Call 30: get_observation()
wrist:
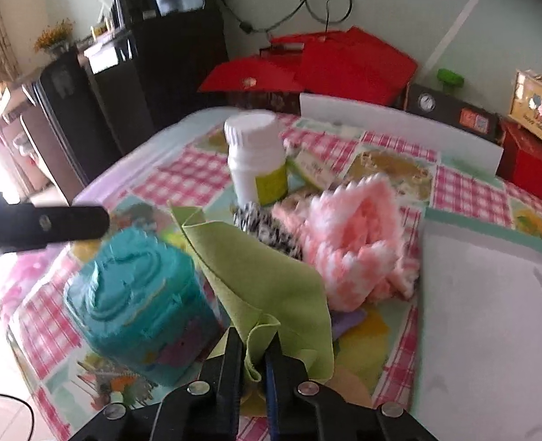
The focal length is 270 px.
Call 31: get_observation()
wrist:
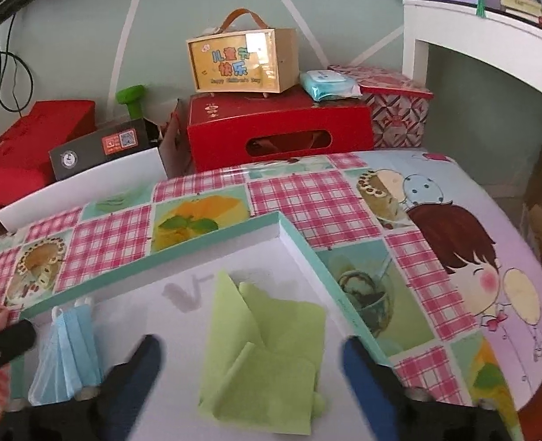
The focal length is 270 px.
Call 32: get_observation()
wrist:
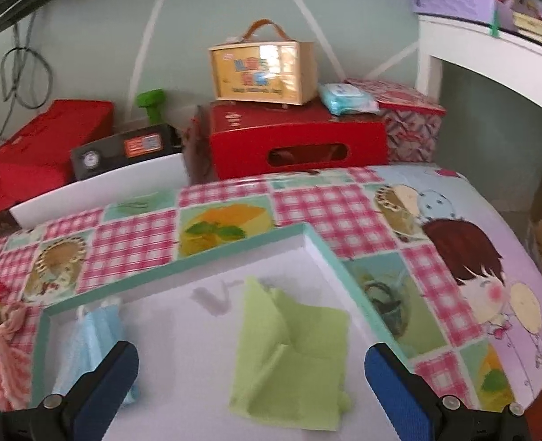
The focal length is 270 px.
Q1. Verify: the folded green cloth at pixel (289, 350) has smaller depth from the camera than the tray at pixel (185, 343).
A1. yep

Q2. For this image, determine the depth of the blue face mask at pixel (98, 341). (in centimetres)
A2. Somewhere near 17 centimetres.

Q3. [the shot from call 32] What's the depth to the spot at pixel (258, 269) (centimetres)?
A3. Close to 26 centimetres.

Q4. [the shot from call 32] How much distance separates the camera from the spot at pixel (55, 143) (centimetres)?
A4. I'd say 40 centimetres.

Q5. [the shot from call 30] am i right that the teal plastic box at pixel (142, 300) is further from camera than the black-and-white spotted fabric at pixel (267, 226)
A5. nope

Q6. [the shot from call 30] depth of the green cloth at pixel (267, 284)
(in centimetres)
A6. The green cloth at pixel (267, 284) sits about 11 centimetres away.

